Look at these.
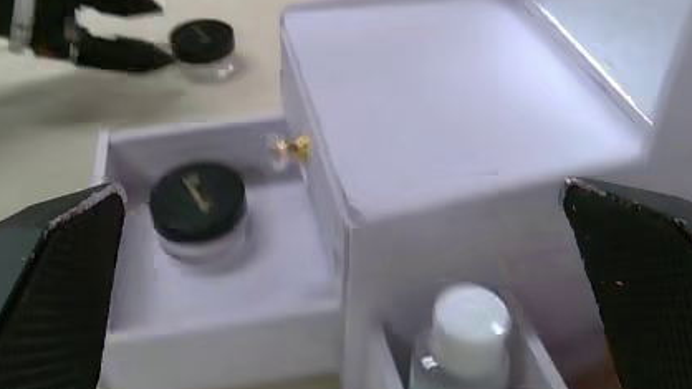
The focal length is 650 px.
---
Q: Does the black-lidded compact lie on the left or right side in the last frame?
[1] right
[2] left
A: 2
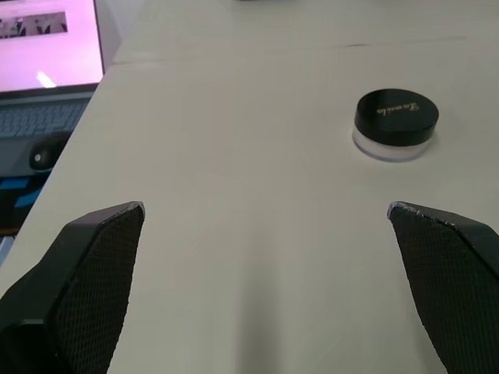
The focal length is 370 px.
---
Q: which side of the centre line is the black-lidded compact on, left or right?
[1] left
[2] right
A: 2
